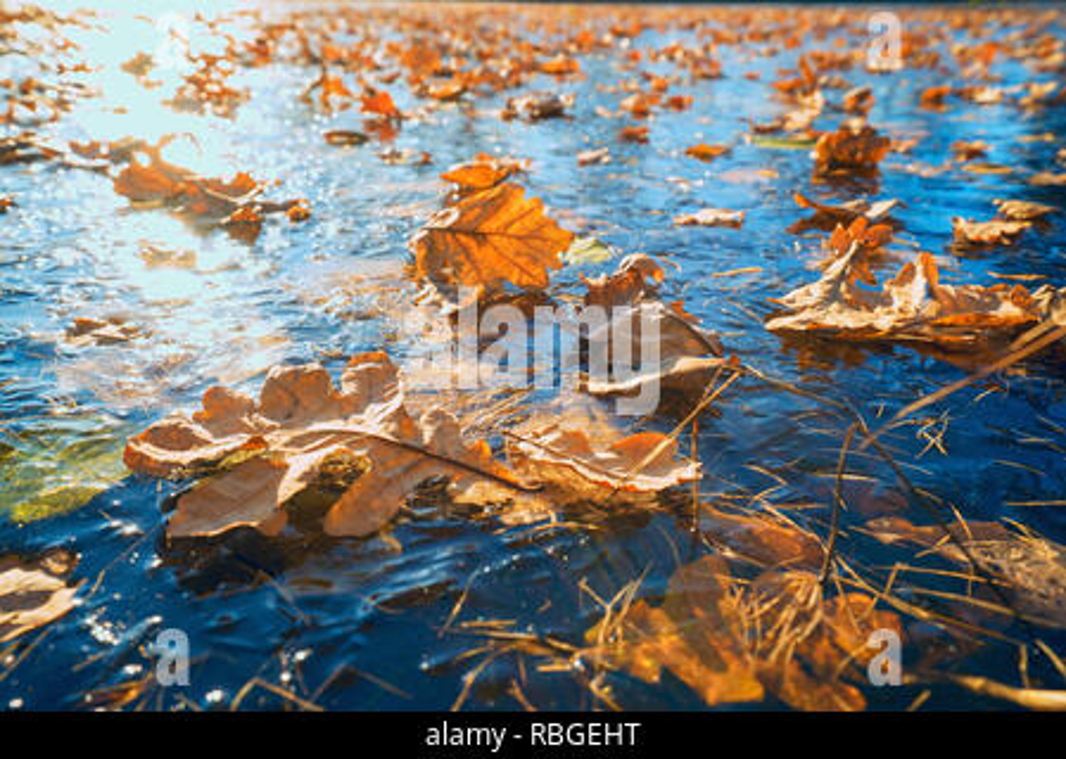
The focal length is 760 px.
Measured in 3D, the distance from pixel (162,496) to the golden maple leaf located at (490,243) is 6.6 inches.
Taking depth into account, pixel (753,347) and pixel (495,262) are 4.5 inches apart.
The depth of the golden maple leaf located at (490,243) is 13.0 inches.
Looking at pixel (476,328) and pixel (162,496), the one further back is pixel (476,328).
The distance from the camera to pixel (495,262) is 13.1 inches.
